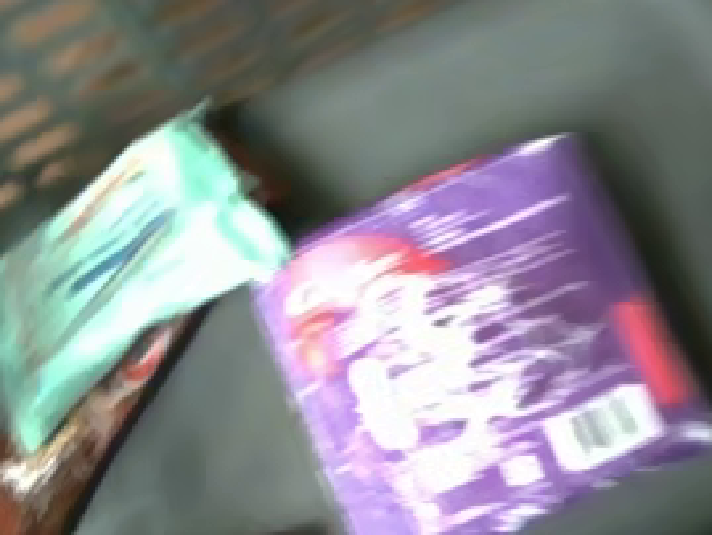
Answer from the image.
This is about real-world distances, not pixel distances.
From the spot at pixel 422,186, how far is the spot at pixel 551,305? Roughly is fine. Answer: 6 cm
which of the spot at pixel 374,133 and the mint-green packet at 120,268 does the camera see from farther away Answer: The spot at pixel 374,133
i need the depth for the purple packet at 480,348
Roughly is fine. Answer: 29 cm
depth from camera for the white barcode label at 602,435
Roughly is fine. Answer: 28 cm
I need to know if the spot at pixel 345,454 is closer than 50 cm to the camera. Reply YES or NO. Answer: YES
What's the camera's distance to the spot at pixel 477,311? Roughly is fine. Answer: 29 cm
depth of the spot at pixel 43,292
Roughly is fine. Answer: 32 cm
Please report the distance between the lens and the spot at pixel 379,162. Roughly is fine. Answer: 36 cm
